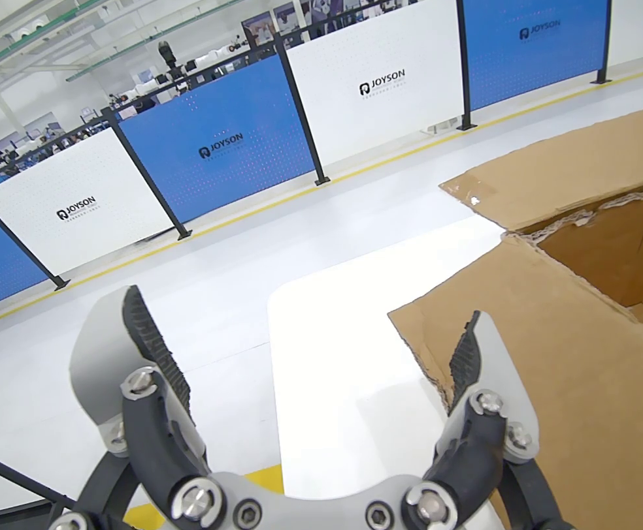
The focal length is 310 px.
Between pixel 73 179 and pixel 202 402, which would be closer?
pixel 202 402

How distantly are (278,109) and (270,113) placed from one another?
6.7cm

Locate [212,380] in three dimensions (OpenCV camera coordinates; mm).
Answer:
(-504, 532, 1382)

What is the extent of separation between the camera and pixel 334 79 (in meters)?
2.55

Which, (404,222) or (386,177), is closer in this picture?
(404,222)

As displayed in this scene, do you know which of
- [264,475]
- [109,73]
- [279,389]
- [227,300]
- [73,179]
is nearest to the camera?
[279,389]

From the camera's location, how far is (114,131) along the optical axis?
2.40 meters

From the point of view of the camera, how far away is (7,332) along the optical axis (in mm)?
2346

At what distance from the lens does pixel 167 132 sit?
249.9 centimetres

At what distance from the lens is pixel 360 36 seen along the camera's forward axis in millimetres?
2435

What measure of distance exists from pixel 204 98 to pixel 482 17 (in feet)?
7.30

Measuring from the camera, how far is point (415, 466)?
0.905 feet

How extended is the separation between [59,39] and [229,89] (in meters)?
6.38

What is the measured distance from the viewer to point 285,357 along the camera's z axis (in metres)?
0.43

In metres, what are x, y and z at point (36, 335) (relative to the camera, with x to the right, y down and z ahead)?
(-2.167, 0.518, 2.160)

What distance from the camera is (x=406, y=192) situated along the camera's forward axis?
227.9cm

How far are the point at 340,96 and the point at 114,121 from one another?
1778 mm

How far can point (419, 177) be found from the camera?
2.41 m

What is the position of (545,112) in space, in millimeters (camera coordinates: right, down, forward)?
(1902, -1296, 2738)

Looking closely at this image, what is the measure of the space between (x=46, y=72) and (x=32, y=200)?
5605mm

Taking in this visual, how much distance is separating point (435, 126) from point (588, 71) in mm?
1421

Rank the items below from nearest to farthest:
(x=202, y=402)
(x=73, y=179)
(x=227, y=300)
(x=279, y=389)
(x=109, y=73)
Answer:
(x=279, y=389)
(x=202, y=402)
(x=227, y=300)
(x=73, y=179)
(x=109, y=73)
